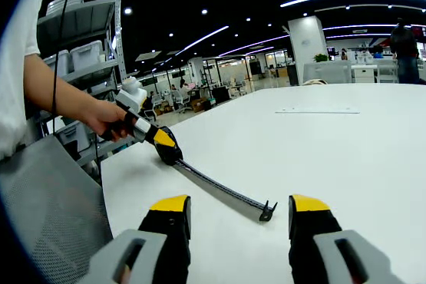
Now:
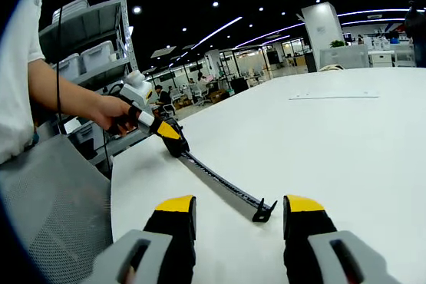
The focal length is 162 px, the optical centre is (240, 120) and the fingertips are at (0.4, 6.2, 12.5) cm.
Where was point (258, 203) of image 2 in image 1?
[261, 205]
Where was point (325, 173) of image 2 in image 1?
[315, 179]
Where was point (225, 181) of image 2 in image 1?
[225, 187]
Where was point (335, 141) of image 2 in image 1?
[322, 152]
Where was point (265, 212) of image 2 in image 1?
[268, 212]
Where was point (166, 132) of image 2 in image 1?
[162, 140]
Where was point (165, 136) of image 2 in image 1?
[161, 143]
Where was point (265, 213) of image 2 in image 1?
[268, 214]
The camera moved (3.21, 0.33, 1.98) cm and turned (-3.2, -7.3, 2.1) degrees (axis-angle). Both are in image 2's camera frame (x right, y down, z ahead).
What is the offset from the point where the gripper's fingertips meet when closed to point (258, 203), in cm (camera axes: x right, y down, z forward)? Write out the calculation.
Same point in image 1: (261, 205)
Lens distortion: large, but it mostly cancels out here
Without the rotation = (261, 205) rotated by (3.2, 7.3, -2.1) degrees = (285, 195)
Shift in x = 285 - 258 = 27 px
Pixels from centre = 285 - 240 = 45 px
Depth = (focal length · move right - pixels from centre · move ahead) / shift = (162 · 3.21 - 45 · 1.98) / 27 = (520.02 - 89.1) / 27 = 430.92 / 27 = 16.0 cm
Right of the camera ≈ 2.0 cm
Down from the camera ≈ 9.1 cm
Offset = (right, down, depth) - fingertips = (2.0, 9.1, 16.0) - (0.4, 6.2, 12.5) = (1.6, 2.9, 3.5) cm
Between the fingers? no
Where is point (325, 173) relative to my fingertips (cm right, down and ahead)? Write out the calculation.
Same point in image 1: (315, 179)
Lens distortion: too large to triangulate
Estimated depth ≈ 17.3 cm
Right of the camera ≈ 10.5 cm
Down from the camera ≈ 6.6 cm
Offset = (right, down, depth) - fingertips = (10.5, 6.6, 17.3) - (0.4, 6.2, 12.5) = (10.1, 0.4, 4.8) cm
Between the fingers? no
